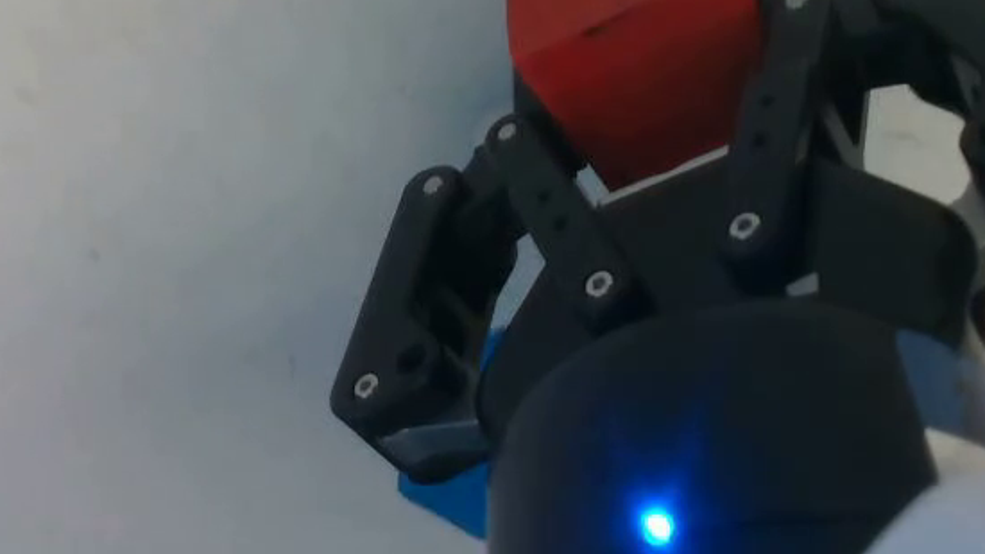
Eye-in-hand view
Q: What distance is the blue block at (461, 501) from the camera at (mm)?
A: Roughly 378 millimetres
